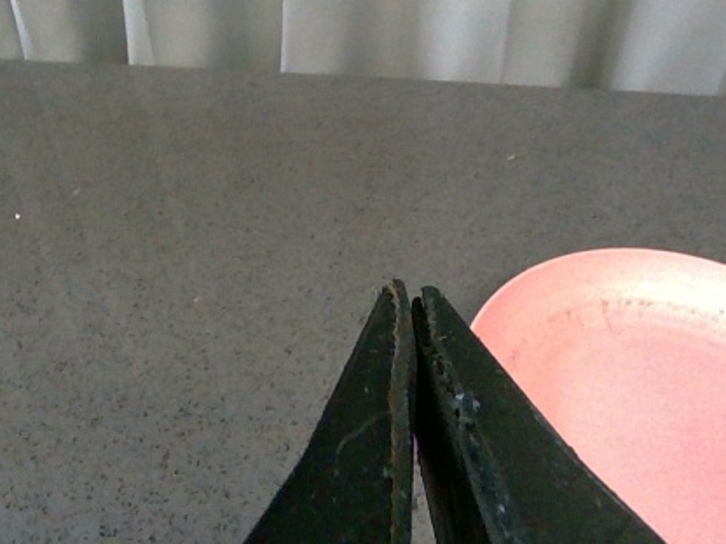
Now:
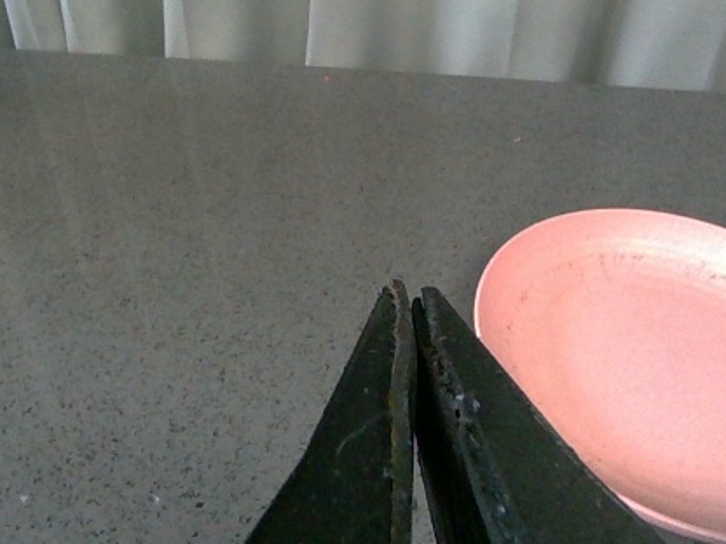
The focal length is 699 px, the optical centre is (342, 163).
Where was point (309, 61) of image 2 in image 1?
[285, 67]
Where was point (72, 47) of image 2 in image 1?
[28, 55]
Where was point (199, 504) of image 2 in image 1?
out of view
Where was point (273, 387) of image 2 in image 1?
[222, 477]
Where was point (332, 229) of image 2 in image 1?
[301, 270]
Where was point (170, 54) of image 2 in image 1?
[133, 61]
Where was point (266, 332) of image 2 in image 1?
[219, 403]
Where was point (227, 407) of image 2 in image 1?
[168, 503]
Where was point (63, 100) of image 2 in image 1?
[15, 117]
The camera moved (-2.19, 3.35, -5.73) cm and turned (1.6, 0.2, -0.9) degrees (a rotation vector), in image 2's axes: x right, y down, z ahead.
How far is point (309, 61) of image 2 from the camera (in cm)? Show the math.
Match in image 1: (285, 67)
Lens distortion: small
With the camera's turn undone = (285, 67) rotated by (-1.6, -0.2, 0.9) degrees = (284, 86)
Parallax in x = 284 - 309 = -25 px
Pixels from centre = 284 - 342 = -58 px
Depth = (focal length * move right - pixels from centre * move ahead) / parallax = (699 * (-2.19) - (-58) * (-5.73)) / (-25) = (-1530.81 - 332.34) / (-25) = -1863.15 / (-25) = 74.5 cm
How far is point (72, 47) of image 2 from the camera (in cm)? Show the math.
Match in image 1: (28, 55)
Lens distortion: small
With the camera's turn undone = (28, 55) rotated by (-1.6, -0.2, 0.9) degrees = (28, 70)
Parallax in x = 28 - 72 = -44 px
Pixels from centre = 28 - 342 = -314 px
Depth = (focal length * move right - pixels from centre * move ahead) / parallax = (699 * (-2.19) - (-314) * (-5.73)) / (-44) = (-1530.81 - 1799.22) / (-44) = -3330.03 / (-44) = 75.7 cm
